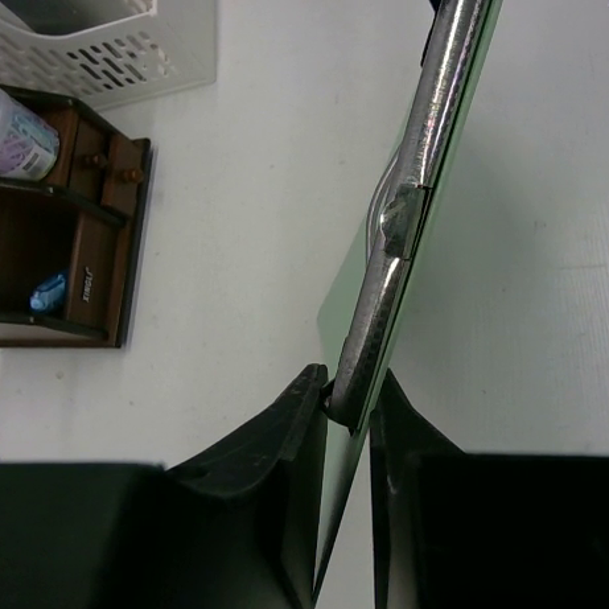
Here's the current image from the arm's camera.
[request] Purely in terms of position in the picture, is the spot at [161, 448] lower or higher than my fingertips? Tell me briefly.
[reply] In the picture, the spot at [161, 448] appears lower than the fingertips.
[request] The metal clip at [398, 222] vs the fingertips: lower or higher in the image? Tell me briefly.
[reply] The metal clip at [398, 222] is higher in the image.
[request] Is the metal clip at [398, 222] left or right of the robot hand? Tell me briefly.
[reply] To grasp the metal clip at [398, 222], the jaws have to slide right.
